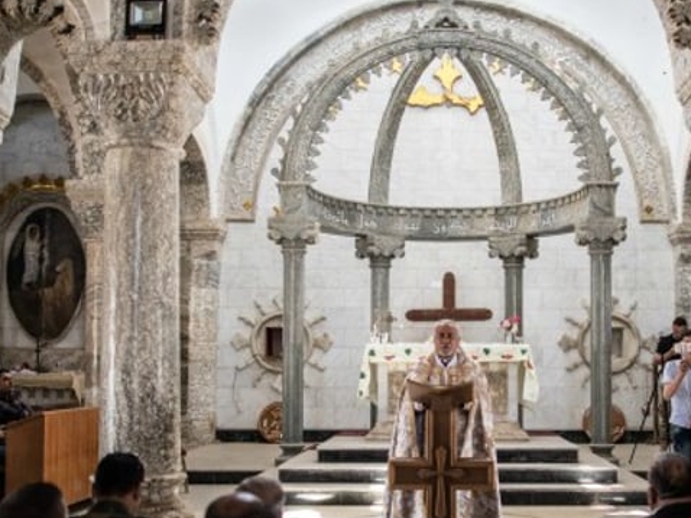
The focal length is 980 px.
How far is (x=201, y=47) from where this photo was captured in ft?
24.7

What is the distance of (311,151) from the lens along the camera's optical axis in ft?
41.0

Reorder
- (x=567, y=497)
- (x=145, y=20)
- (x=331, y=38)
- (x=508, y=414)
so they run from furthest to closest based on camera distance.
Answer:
(x=331, y=38)
(x=508, y=414)
(x=567, y=497)
(x=145, y=20)

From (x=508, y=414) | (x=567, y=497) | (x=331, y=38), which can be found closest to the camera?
(x=567, y=497)

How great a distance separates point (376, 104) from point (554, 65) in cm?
420

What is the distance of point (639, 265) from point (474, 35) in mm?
5475

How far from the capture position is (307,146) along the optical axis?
40.8 ft

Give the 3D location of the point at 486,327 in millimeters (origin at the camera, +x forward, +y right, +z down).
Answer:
(16579, 2408, 1169)

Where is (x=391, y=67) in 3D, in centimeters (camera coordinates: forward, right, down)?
(1311, 61, -251)

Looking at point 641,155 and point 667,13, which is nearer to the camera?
point 667,13

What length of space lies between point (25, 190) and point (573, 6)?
29.0ft

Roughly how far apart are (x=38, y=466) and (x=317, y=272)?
9139mm

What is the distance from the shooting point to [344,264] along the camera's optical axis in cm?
1686

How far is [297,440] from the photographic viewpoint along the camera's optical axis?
12.1 metres

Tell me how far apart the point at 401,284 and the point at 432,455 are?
11.3 m

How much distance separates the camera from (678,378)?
8143mm

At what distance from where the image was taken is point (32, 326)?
15.9 metres

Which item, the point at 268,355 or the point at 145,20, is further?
the point at 268,355

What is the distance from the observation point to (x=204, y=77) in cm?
761

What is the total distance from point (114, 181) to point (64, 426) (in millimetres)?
2477

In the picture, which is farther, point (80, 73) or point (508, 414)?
point (508, 414)

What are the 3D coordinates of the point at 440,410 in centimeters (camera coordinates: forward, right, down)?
(562, 55, 88)

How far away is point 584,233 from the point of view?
12.4m
